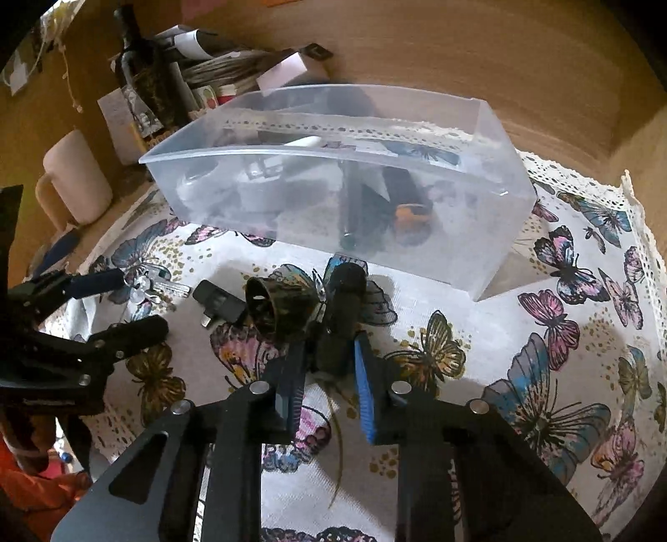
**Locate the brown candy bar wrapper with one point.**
This photo doesn't show any brown candy bar wrapper.

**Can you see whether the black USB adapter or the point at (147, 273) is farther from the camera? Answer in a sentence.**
From the camera's viewpoint, the farther of the black USB adapter and the point at (147, 273) is the point at (147, 273).

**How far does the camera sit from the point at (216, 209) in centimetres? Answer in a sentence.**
The camera is separated from the point at (216, 209) by 17.4 centimeters.

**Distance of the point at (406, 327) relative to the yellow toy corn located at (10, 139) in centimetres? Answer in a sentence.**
I don't see the yellow toy corn anywhere in the frame.

